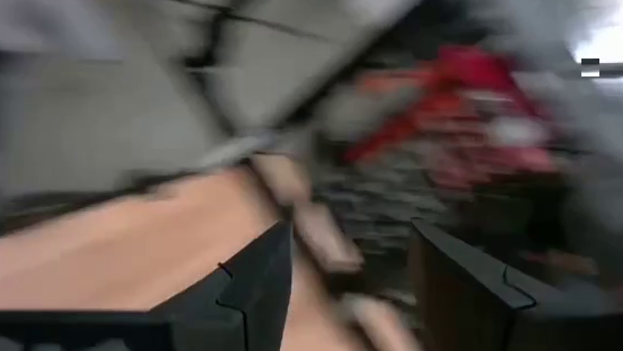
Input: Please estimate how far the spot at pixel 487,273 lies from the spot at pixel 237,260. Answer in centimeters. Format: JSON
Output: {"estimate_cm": 5.1}
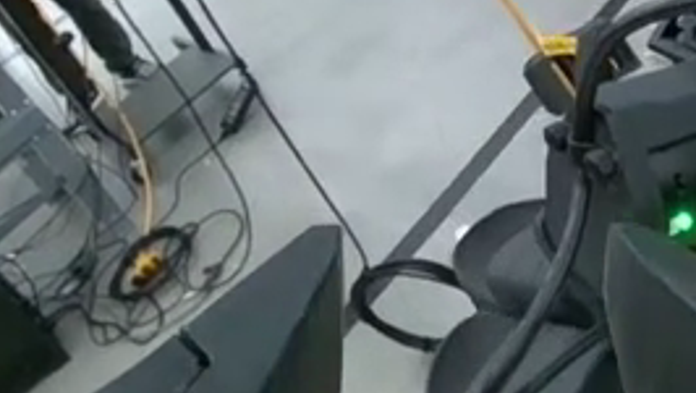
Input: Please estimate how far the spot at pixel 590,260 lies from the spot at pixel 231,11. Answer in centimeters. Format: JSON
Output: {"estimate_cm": 363.2}
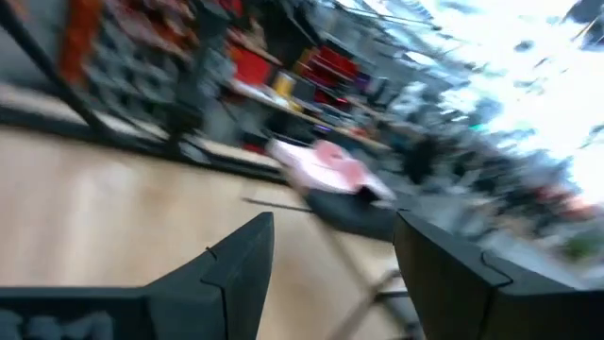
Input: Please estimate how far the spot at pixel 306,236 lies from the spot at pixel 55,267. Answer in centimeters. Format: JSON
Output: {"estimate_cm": 46.1}
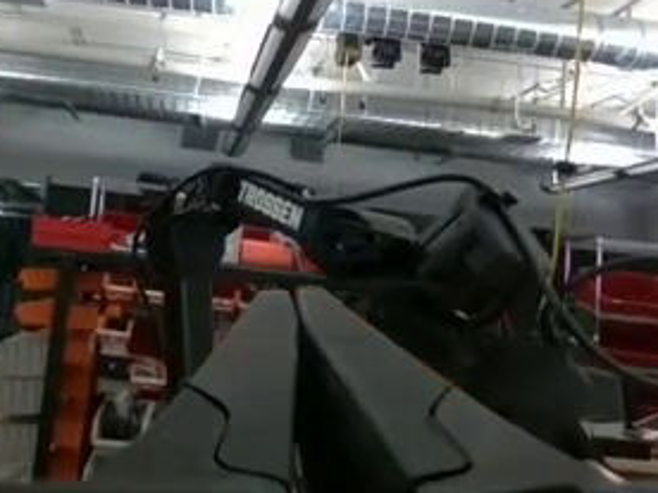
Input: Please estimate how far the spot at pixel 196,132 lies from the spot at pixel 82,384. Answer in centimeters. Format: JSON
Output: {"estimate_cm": 309.5}
